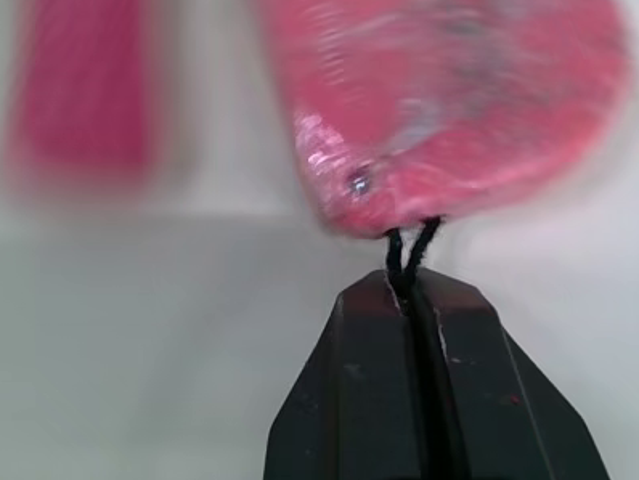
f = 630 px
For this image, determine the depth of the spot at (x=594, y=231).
9.5 centimetres
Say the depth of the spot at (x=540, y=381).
6.8 centimetres
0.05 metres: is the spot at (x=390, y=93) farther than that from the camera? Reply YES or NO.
YES
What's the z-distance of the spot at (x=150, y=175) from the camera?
10.0 centimetres
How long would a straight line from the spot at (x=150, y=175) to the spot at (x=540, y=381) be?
6.5 centimetres
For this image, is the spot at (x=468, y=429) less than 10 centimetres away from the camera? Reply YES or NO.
YES
